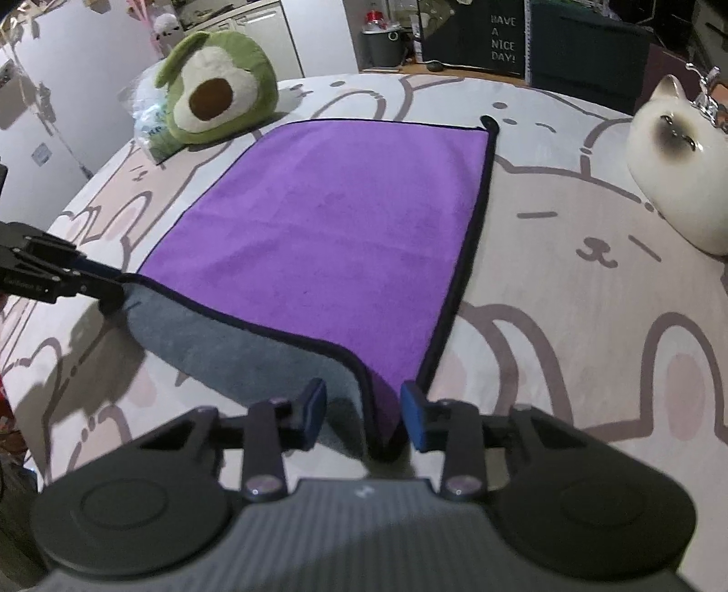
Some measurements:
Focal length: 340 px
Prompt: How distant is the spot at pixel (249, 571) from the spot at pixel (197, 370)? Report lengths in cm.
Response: 19.9

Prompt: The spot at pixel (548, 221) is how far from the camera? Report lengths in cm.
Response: 23.7

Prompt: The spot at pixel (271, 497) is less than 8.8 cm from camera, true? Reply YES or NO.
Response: YES.

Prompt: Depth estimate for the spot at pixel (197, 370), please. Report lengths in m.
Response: 0.209

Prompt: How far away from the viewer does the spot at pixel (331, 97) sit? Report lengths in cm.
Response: 43.1

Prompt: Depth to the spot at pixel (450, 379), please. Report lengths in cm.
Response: 18.7

